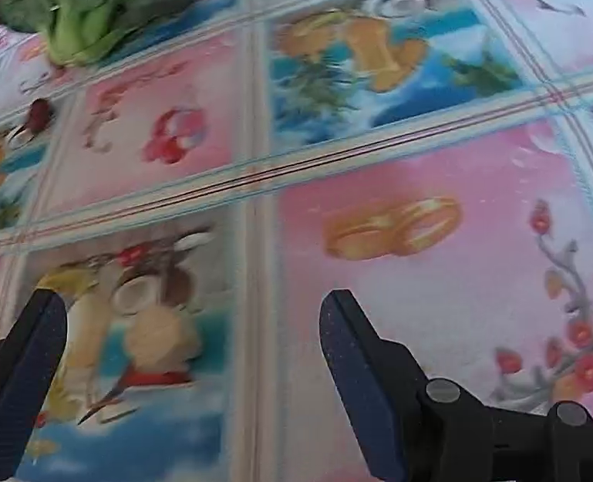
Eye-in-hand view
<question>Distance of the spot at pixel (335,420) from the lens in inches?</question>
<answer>5.9</answer>
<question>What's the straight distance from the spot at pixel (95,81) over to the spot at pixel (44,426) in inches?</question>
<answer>10.1</answer>
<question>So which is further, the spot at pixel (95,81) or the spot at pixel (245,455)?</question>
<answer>spot at pixel (95,81)</answer>
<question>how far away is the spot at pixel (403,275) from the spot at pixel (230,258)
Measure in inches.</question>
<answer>2.8</answer>
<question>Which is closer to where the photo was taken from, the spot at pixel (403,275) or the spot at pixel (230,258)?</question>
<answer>spot at pixel (403,275)</answer>
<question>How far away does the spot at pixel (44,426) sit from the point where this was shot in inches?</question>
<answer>6.9</answer>
